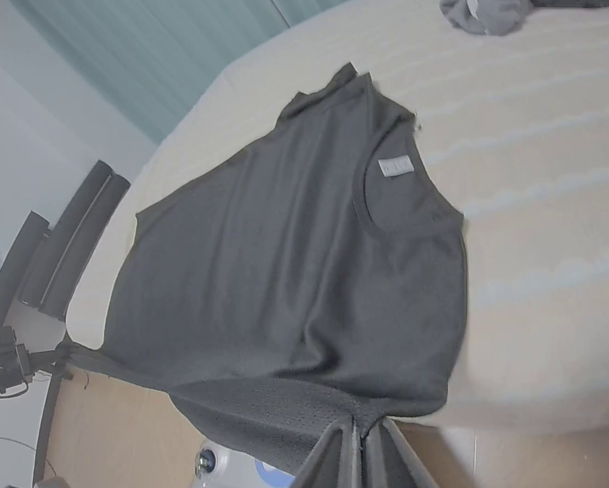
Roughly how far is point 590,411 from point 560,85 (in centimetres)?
32.8

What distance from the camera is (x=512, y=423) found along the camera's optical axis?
0.472 feet

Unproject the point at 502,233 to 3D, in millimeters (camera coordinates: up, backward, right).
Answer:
(11, -181, 147)

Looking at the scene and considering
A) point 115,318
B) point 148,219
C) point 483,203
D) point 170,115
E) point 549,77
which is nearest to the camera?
point 483,203

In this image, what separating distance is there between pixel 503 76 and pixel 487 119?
9.6 cm

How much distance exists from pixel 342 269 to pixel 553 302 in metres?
0.161

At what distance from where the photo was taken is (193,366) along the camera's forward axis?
27.7 cm

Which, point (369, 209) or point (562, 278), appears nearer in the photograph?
point (562, 278)

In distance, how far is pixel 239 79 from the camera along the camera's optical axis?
3.377 feet

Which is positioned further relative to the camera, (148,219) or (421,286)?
(148,219)

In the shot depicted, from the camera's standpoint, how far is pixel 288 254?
28.4cm

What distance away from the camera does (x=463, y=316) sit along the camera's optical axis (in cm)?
16.5

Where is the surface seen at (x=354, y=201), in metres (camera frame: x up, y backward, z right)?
(0.042, -0.276, 0.048)

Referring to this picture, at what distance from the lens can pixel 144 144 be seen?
2.586 metres

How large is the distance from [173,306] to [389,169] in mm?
312

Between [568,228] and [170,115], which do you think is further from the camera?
[170,115]

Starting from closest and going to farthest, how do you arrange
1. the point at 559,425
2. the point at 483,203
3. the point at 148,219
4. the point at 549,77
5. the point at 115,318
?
the point at 559,425 → the point at 483,203 → the point at 549,77 → the point at 115,318 → the point at 148,219

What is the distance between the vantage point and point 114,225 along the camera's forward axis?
34.07 inches

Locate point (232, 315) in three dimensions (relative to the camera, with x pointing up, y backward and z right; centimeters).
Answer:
(-7.1, -28.6, -7.5)

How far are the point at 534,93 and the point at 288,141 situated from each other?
33.6cm

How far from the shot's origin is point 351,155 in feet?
1.072

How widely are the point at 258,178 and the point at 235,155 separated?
14.1cm

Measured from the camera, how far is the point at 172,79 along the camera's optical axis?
1.996 metres
